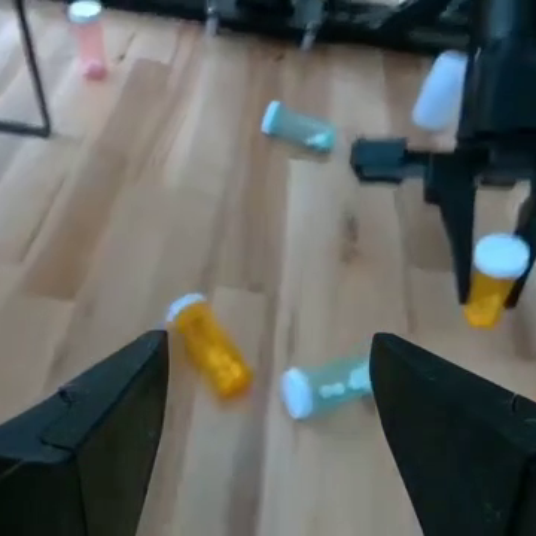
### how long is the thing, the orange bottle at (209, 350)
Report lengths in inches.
About 2.7in.

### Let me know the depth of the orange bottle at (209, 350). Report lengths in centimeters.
It's roughly 29.1cm from the lens.

